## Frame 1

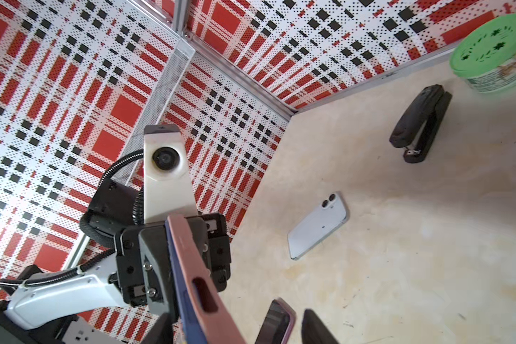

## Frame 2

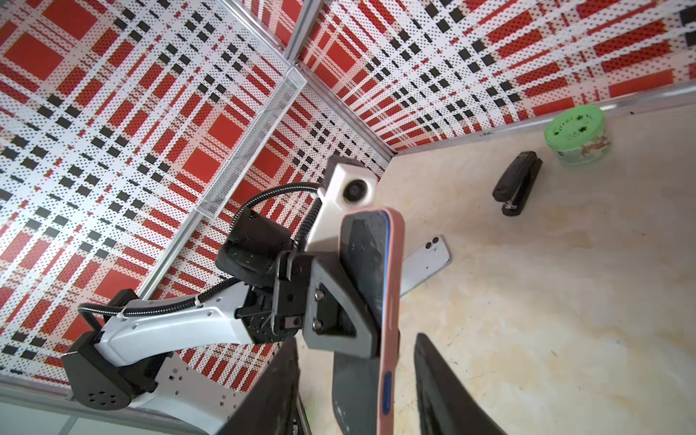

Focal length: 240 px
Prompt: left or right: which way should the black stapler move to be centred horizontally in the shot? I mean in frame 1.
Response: Left

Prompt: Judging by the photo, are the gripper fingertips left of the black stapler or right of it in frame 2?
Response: Left

